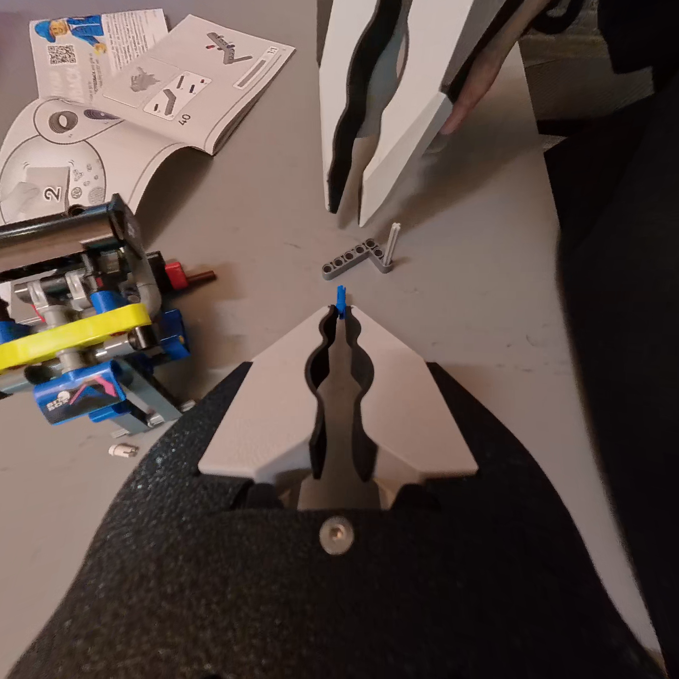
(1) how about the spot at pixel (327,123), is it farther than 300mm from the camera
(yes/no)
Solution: no
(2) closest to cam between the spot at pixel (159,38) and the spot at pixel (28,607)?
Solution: the spot at pixel (28,607)
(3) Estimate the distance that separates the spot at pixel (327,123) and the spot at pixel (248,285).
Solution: 96mm
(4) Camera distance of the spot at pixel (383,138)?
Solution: 130mm
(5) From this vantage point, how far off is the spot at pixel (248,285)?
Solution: 176mm
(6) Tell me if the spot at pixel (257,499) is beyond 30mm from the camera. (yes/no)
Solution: yes
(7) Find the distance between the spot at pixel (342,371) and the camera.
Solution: 159mm
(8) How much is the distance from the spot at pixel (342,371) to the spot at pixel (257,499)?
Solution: 104mm
